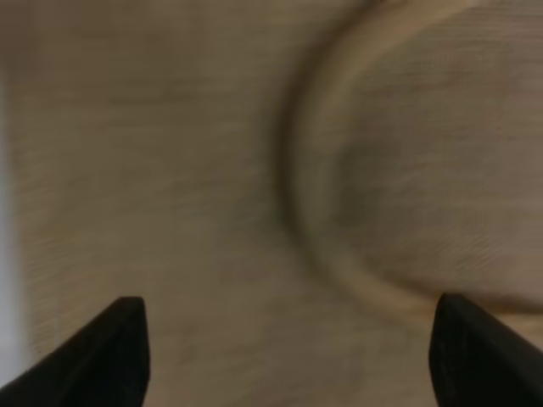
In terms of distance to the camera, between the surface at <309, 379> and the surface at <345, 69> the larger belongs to the surface at <309, 379>.
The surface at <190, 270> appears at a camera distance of 24.6cm.
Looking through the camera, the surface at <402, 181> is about 23.7cm away.
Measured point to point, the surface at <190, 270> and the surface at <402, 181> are 10.8cm apart.
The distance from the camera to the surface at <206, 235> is 24.3cm.
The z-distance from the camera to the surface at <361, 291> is 24.7cm.
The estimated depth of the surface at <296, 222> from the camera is 24.1cm.
